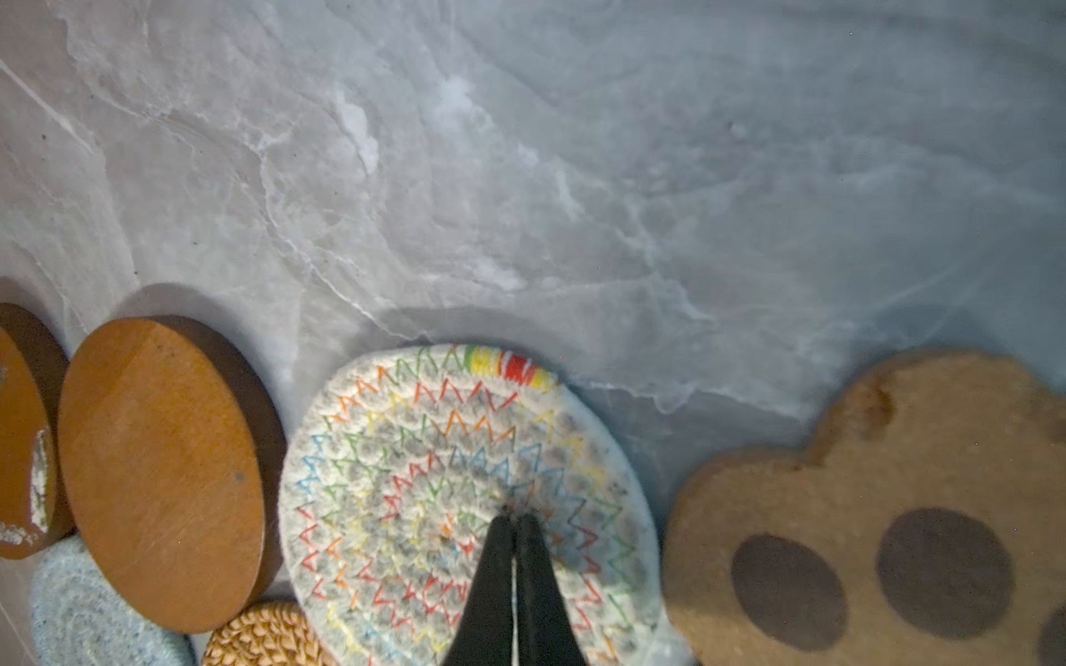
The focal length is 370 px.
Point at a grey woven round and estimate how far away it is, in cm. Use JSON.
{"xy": [90, 630], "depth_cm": 17.0}
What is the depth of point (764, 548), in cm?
8.0
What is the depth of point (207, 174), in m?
0.127
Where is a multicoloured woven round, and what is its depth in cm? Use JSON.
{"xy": [442, 435], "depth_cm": 9.8}
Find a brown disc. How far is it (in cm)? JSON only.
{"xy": [168, 419], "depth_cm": 13.0}
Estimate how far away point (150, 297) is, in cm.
14.2
